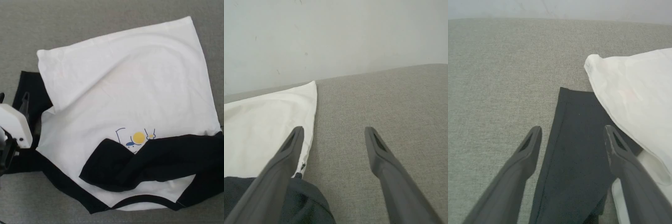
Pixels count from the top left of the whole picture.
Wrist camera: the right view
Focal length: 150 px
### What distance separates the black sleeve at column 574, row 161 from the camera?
6.2 in.

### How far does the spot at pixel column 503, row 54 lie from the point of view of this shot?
10.2 in.

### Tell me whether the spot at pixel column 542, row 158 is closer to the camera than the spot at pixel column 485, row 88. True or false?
True.

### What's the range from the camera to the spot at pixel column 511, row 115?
7.6 in.

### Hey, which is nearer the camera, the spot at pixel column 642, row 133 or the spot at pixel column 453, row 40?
The spot at pixel column 642, row 133.

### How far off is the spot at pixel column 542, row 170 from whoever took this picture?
6.1 in.

